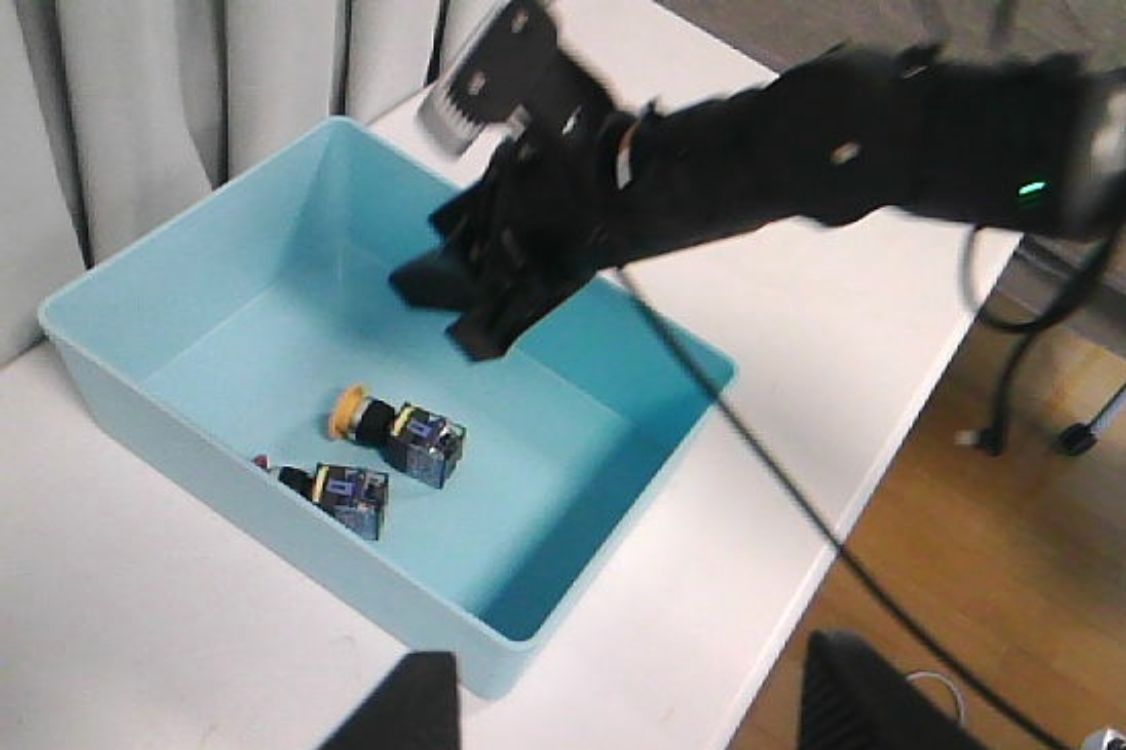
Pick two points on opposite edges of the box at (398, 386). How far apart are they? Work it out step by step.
Actual size ≈ 31.8 cm
Edges: (168, 224), (615, 539)
Size in pixels = √((615 − 168)² + (539 − 224)²) = 547 px
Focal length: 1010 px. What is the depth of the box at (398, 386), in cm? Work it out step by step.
Depth = focal length × actual size / size in pixels = 1010 × 31.8 / 547 = 58.7 cm
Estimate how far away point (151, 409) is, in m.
0.525
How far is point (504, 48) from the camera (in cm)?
37.3
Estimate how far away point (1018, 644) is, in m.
1.669
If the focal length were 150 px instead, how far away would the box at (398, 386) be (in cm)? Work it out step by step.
Depth = focal length × actual size / size in pixels = 150 × 31.8 / 547 = 8.7 cm
